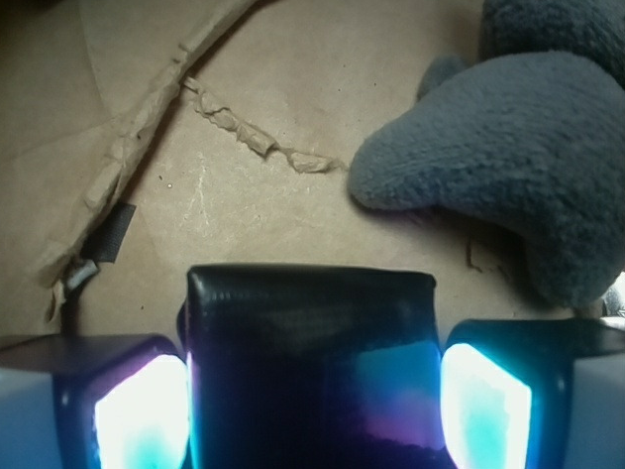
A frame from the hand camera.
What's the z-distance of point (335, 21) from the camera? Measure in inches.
3.3
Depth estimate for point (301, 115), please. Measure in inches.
3.1
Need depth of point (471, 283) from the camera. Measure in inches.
3.0
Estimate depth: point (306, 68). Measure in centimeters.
8.1
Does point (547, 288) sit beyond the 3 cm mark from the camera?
Yes
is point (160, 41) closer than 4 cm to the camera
No
